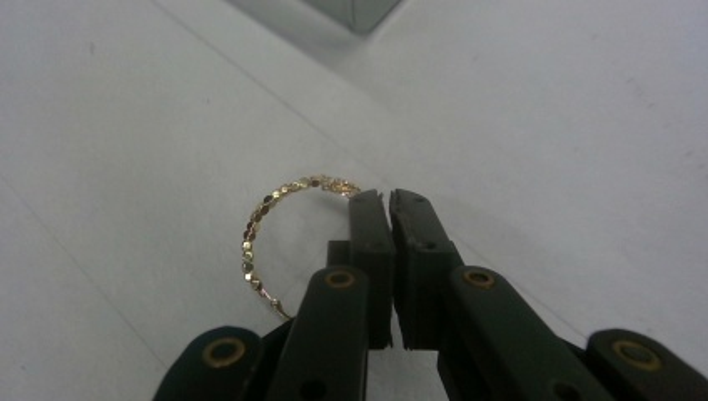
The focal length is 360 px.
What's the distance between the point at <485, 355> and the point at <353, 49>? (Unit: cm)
roughly 12.4 cm
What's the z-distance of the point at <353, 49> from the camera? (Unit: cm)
It's roughly 14.4 cm from the lens.
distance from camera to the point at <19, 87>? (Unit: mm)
Roughly 151 mm.
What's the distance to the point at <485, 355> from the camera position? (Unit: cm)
Its depth is about 5.4 cm.
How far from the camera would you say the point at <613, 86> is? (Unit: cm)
Around 13.2 cm.
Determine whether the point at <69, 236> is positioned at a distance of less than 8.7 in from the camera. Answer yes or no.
Yes.
